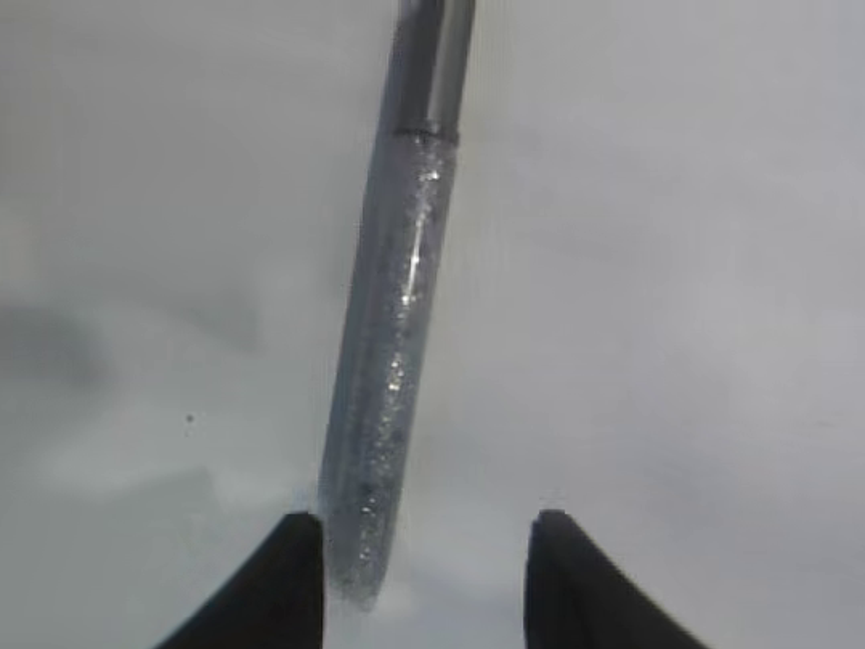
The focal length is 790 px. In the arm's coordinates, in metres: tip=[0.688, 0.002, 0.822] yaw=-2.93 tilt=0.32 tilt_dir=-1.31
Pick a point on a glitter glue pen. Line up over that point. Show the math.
Glitter glue pen: pixel (387, 386)
Going straight down, the gripper lands at: (427, 488)
Error right in the picture ≈ -0.009 m
Error up in the picture ≈ 0.023 m
Picture right, in the arm's axes = (cos(yaw), sin(yaw)) = (cos(-2.93), sin(-2.93)) = (-0.978, -0.210)
Picture up, in the arm's axes = (-sin(yaw), cos(yaw)) = (0.210, -0.978)
Move = error right × picture right + error up × picture up = -0.009 × (-0.978, -0.210) + 0.023 × (0.210, -0.978) = (0.014, -0.021) m
Target = tip + move = (0.688, 0.002) + (0.014, -0.021) = (0.702, -0.019) m
Distance to move = √(0.014² + (-0.021)²) = 0.025 m
Lined up to begin with (within 0.02 m)? 0.025 ≥ 0.02, so no
